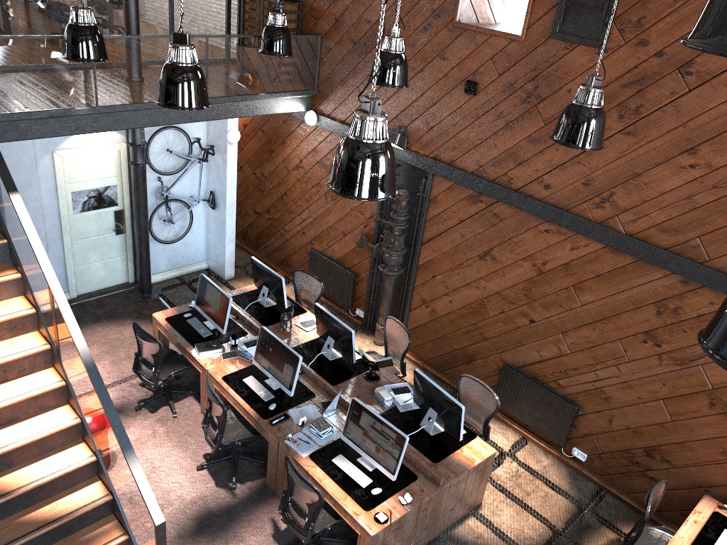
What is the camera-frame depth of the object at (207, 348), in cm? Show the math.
Opposite edges: (194, 350), (223, 349)
True size parallel to the image plane ≈ 34.4 cm
Size in pixels = √((223 - 194)² + (350 - 349)²) = 29 px
Focal length ≈ 630 px
Distance = focal length × true size / size in pixels = 630 × 34.4 / 29 = 747.3 cm
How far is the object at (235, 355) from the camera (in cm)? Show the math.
Opposite edges: (221, 355), (252, 356)
True size parallel to the image plane ≈ 35.8 cm
Size in pixels = √((252 - 221)² + (356 - 355)²) = 31 px
Distance = focal length × true size / size in pixels = 630 × 35.8 / 31 = 727.5 cm
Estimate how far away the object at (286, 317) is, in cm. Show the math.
Opposite edges: (290, 302), (287, 332)
True size parallel to the image plane ≈ 37.0 cm
Size in pixels = √((290 - 287)² + (332 - 302)²) = 30 px
Distance = focal length × true size / size in pixels = 630 × 37.0 / 30 = 777.0 cm
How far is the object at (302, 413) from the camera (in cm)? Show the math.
Opposite edges: (291, 418), (317, 408)
True size parallel to the image plane ≈ 28.6 cm
Size in pixels = √((317 - 291)² + (418 - 408)²) = 28 px
Distance = focal length × true size / size in pixels = 630 × 28.6 / 28 = 643.5 cm
